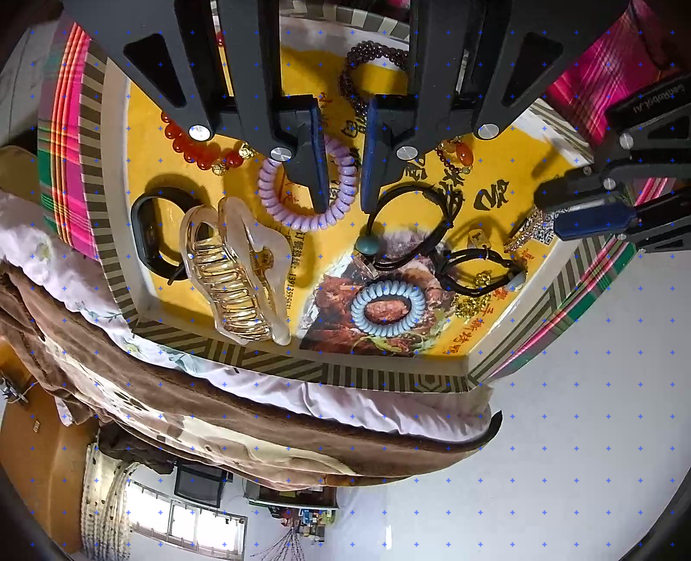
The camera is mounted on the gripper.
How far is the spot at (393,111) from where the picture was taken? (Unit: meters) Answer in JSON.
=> {"result_m": 0.065}
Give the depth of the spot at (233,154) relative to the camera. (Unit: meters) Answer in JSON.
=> {"result_m": 0.116}
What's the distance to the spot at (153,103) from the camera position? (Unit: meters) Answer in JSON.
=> {"result_m": 0.097}
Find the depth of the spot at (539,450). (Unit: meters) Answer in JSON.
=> {"result_m": 0.755}
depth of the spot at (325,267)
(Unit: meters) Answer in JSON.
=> {"result_m": 0.168}
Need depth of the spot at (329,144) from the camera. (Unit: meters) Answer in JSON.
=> {"result_m": 0.117}
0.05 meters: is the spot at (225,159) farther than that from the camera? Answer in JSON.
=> {"result": true}
